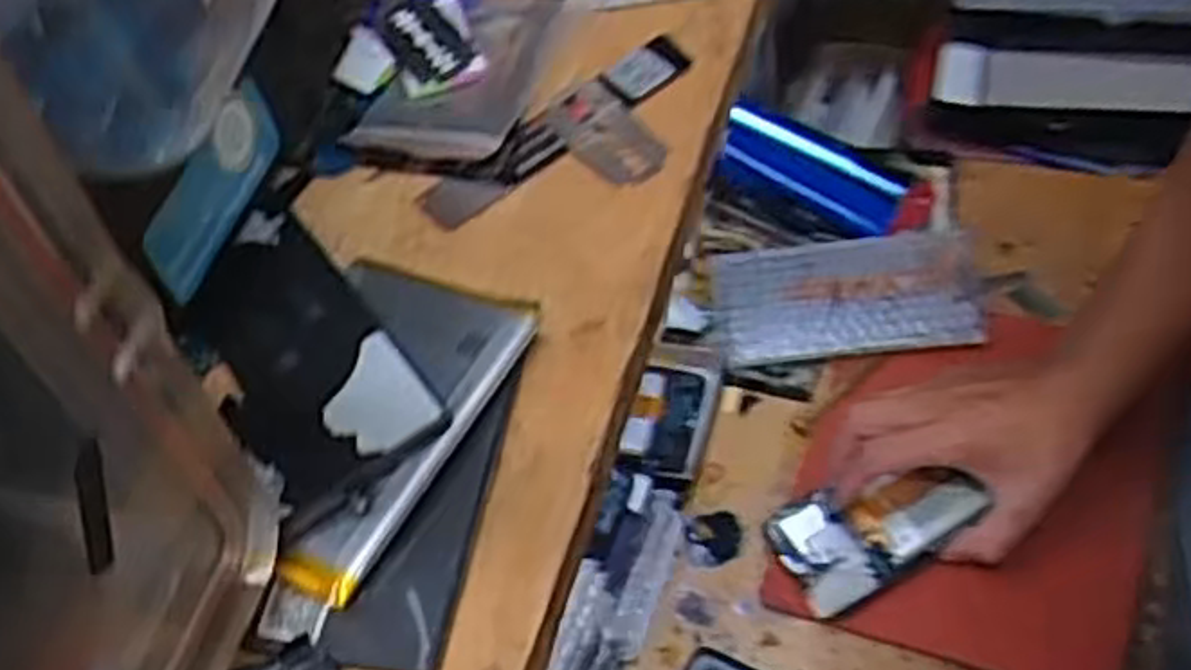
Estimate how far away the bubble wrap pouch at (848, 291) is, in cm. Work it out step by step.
Edge pixels: (711, 314), (981, 288)
True size ≈ 17.7 cm
Apparent size = √((981 − 711)² + (314 − 288)²) = 271 px
Focal length ≈ 1210 px
Depth = focal length × true size ÷ apparent size = 1210 × 17.7 ÷ 271 = 79.0 cm
